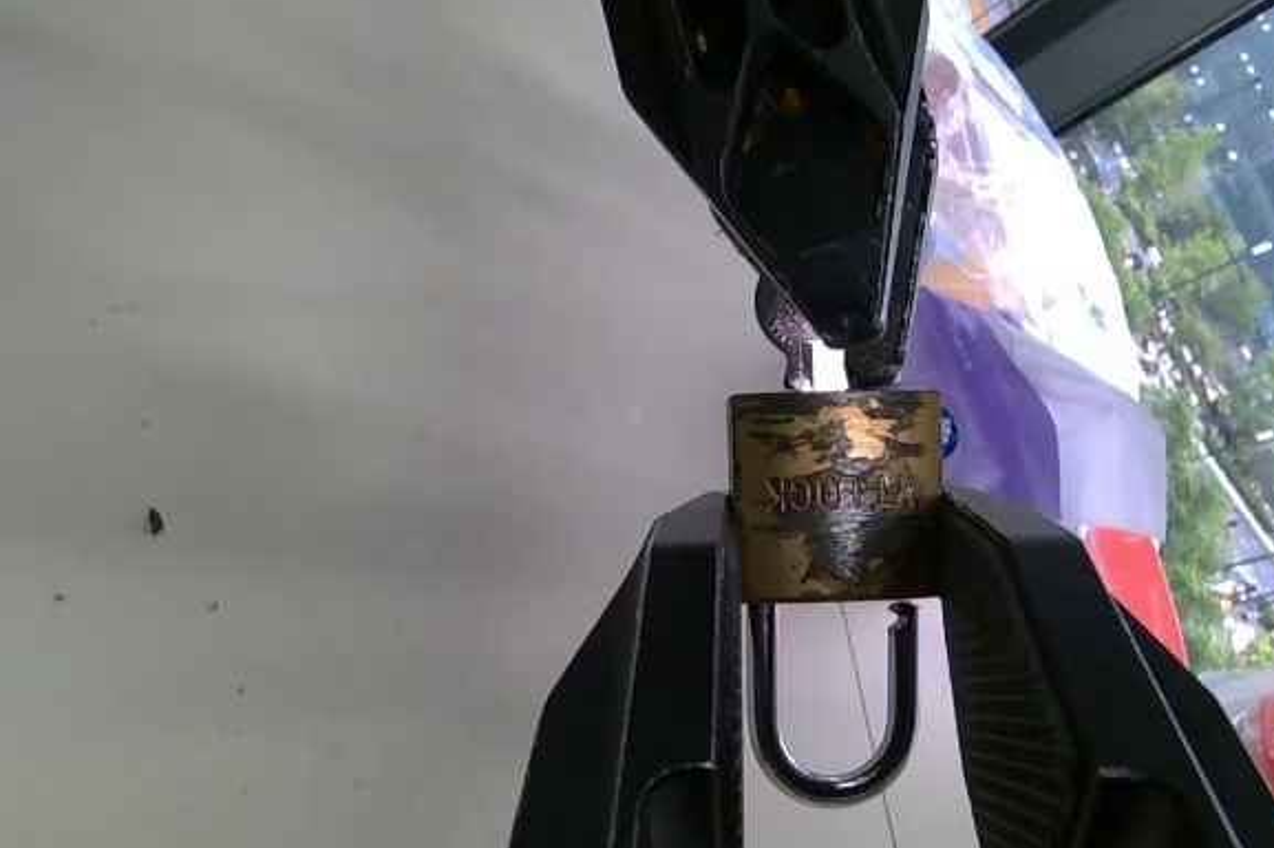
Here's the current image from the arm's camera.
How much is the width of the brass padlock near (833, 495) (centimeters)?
approximately 2.4 centimeters

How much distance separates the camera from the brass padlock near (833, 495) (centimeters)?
approximately 9.6 centimeters

